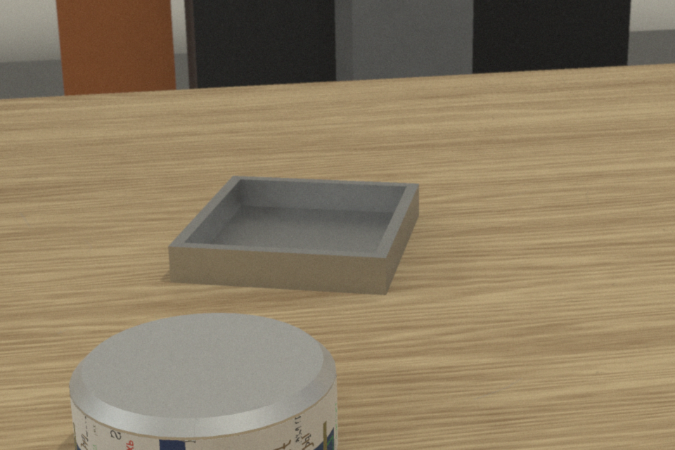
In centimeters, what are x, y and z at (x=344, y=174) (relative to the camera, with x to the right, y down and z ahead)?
(0.4, -2.8, 70.8)

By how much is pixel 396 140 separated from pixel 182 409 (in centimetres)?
42.3

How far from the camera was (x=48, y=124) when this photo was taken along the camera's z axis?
82.5 centimetres

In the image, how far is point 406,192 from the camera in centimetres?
62.0

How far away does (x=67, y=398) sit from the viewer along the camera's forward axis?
0.456 meters

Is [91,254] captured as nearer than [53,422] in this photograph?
No

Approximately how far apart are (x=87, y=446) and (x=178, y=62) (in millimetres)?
4602

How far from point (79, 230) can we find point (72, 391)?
0.807 ft

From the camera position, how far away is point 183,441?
0.364 metres

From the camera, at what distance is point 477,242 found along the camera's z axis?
60.1 cm

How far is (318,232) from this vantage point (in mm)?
609

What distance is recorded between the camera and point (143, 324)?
43.0cm

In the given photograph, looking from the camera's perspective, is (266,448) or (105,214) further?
(105,214)

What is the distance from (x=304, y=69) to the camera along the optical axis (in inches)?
96.32

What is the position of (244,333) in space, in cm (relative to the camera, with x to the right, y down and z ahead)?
(-3.1, 3.6, 42.2)

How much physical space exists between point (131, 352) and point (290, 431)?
0.216 ft

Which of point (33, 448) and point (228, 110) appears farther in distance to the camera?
point (228, 110)

